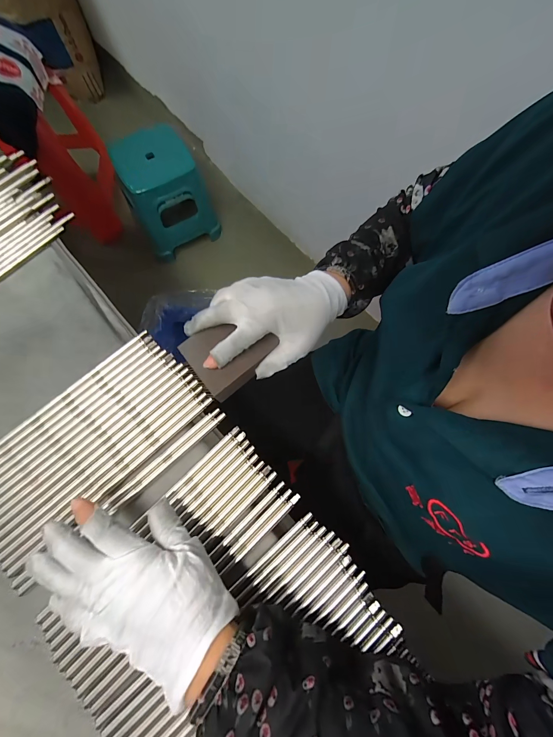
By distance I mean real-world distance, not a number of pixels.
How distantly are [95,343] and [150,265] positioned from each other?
1.30 m

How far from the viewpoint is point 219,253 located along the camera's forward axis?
153.6 centimetres

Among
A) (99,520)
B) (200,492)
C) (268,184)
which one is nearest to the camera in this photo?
(99,520)

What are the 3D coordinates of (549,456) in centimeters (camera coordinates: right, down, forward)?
(14.8, 4.8, 16.3)

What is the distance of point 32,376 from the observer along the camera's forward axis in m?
0.32

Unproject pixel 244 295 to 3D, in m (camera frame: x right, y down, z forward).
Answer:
(-0.031, -0.069, 0.287)

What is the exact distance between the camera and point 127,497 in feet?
0.91

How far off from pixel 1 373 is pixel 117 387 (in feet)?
0.42

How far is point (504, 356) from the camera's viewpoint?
0.19m

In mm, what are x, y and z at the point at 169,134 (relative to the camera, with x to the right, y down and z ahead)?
(-358, -785, 1007)

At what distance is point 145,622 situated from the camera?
7.99 inches

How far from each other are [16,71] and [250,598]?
133.9 cm

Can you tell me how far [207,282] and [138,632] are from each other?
1659mm

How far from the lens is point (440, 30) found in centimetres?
60.4

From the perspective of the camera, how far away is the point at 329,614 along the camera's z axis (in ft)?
0.83

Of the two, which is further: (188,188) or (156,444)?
(188,188)

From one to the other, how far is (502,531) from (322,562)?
0.468ft

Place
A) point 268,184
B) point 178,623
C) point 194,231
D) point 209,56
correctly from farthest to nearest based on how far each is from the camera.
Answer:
point 268,184 > point 194,231 > point 209,56 > point 178,623

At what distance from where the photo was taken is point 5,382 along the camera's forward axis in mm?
313

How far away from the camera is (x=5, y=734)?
23.4cm

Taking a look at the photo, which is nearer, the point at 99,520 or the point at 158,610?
the point at 158,610

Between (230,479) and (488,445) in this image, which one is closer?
(488,445)

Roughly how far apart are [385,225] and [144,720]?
49.7 cm
